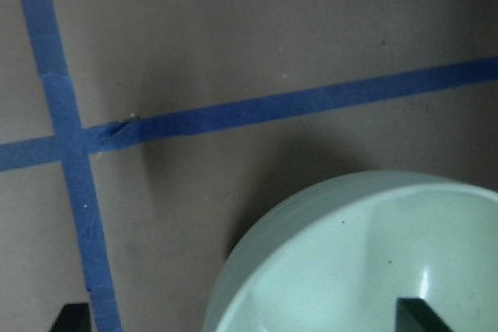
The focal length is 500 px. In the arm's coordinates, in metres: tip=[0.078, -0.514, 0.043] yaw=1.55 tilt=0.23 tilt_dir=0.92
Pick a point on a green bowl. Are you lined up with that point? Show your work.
Green bowl: at (300, 316)
Spot straight below the gripper: (227, 282)
Gap right in the image ≈ 0.039 m
Gap up in the image ≈ -0.037 m
Image right, in the arm's axes = (cos(yaw), sin(yaw)) = (cos(1.55), sin(1.55)) = (0.021, 1.000)
Image up, in the arm's axes = (-sin(yaw), cos(yaw)) = (-1.000, 0.021)
Move = gap right * image right + gap up * image up = 0.039 * (0.021, 1.000) + (-0.037) * (-1.000, 0.021) = (0.038, 0.038) m
Goal = tip + move = (0.078, -0.514) + (0.038, 0.038) = (0.116, -0.476) m
Length of the move = sqrt(0.038^2 + 0.038^2) = 0.054 m
Lined up (within 0.02 m)? 0.054 >= 0.02, so no
